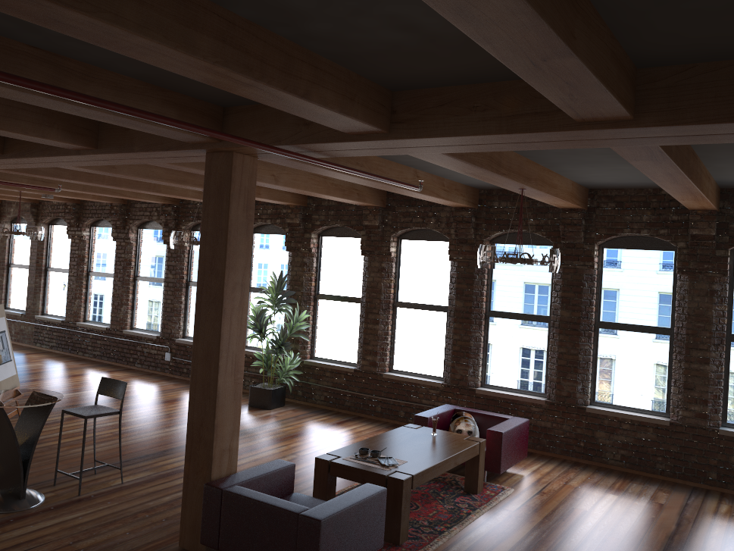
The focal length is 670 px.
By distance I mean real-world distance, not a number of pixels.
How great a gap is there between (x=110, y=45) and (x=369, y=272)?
749cm

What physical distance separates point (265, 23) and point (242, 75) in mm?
279

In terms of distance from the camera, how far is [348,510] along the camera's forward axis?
4.73 meters

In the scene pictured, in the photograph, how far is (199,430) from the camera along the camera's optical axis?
17.1 ft

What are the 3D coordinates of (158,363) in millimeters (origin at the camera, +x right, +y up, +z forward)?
(-3846, -1617, 12502)

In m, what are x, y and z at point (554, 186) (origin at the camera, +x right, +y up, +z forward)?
(2.00, 0.96, 7.13)

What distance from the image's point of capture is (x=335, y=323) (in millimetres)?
10595

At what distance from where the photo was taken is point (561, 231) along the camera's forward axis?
8.36 m

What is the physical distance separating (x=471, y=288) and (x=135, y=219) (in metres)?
7.04

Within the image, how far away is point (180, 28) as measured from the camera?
2747mm

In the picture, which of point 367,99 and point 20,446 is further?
point 20,446

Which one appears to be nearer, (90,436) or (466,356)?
(90,436)

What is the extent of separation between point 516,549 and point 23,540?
3.91 metres

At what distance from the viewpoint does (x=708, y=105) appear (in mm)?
3244

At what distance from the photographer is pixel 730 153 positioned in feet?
18.0

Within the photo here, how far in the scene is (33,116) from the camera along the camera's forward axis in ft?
17.3

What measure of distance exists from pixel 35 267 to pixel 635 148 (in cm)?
1379

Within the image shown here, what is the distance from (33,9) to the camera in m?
2.36

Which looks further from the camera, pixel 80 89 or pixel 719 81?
pixel 80 89

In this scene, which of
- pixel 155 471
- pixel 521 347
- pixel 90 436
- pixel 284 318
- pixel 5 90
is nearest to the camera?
pixel 5 90

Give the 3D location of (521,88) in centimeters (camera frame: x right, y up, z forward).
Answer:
(88, 106, 375)

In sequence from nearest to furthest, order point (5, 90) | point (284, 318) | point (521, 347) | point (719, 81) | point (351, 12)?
point (351, 12)
point (719, 81)
point (5, 90)
point (521, 347)
point (284, 318)

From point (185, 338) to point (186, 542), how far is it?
7.41 m
